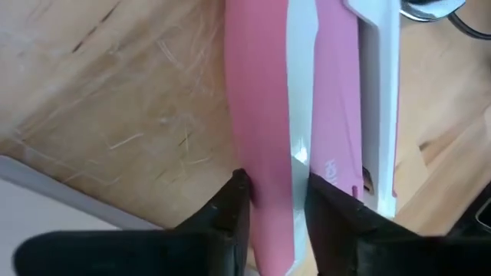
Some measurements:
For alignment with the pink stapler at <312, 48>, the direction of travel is right.
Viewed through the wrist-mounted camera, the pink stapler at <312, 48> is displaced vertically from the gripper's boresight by 0.056m up.
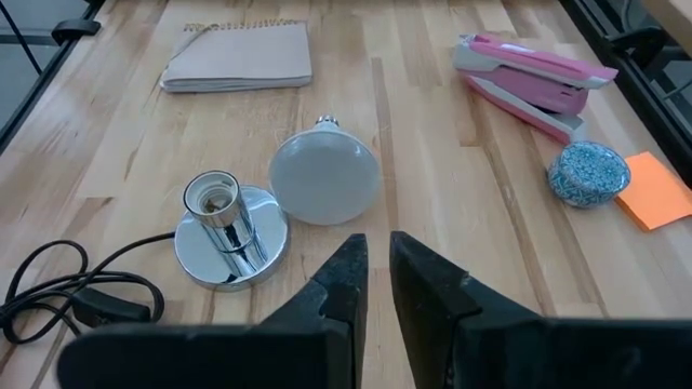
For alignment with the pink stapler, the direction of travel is right.
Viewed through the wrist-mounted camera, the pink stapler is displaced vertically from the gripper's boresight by 0.040m up.
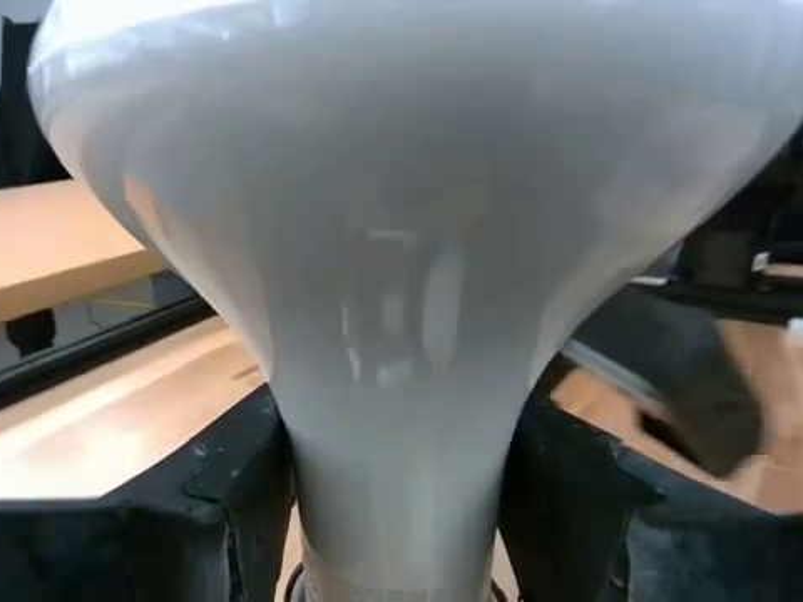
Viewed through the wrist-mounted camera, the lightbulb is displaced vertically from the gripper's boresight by 0.050m up.
